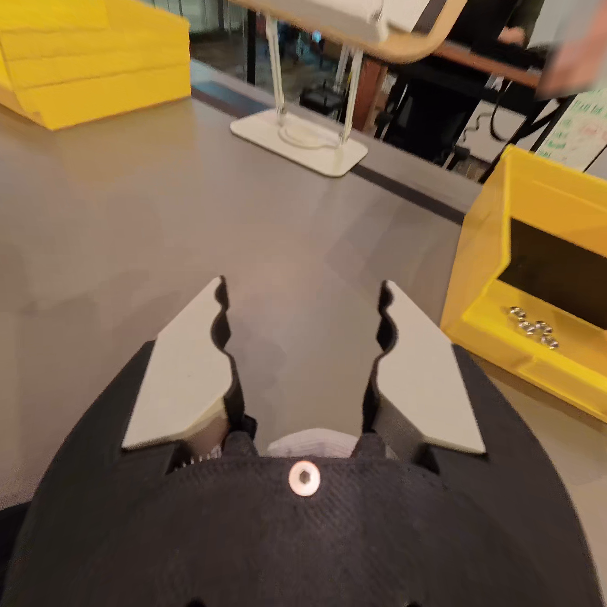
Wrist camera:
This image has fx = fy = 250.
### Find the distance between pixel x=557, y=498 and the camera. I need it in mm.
about 51 millimeters

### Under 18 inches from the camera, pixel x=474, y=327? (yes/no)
yes

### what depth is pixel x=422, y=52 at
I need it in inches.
about 12 inches

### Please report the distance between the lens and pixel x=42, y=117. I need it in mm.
about 335 millimeters

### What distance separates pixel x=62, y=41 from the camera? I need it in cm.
about 31 centimeters

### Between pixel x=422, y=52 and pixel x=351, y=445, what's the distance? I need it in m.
about 0.43 meters

